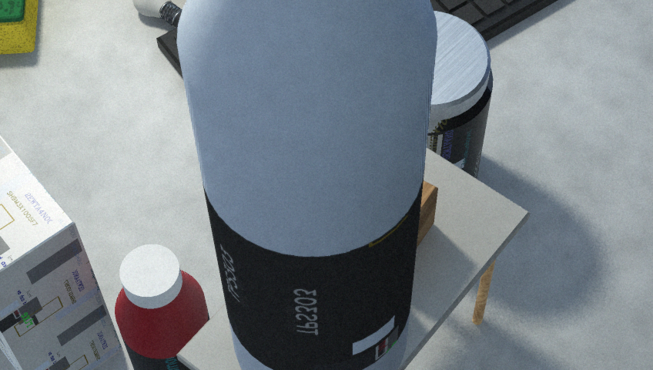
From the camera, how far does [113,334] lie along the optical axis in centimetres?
69.5

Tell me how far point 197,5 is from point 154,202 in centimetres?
40.0

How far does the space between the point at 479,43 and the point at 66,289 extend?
26.9 centimetres

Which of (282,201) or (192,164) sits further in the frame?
(192,164)

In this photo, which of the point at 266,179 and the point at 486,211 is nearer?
the point at 266,179

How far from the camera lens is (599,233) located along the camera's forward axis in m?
0.755

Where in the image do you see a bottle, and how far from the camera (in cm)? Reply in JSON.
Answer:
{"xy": [158, 308], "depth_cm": 60.0}

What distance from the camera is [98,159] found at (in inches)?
31.12

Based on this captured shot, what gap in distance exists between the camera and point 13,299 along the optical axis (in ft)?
1.963

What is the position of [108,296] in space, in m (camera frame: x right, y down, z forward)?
(-0.135, 0.069, 0.735)

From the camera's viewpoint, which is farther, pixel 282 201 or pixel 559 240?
pixel 559 240

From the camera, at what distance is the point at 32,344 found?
641 millimetres

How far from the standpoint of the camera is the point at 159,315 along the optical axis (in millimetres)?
603

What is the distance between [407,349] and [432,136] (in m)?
0.140

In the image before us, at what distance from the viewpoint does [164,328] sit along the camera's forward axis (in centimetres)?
60.8

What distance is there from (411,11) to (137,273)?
264 millimetres

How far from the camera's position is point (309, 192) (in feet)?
1.324

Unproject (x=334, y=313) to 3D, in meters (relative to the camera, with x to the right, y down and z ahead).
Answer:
(0.003, 0.052, 0.483)
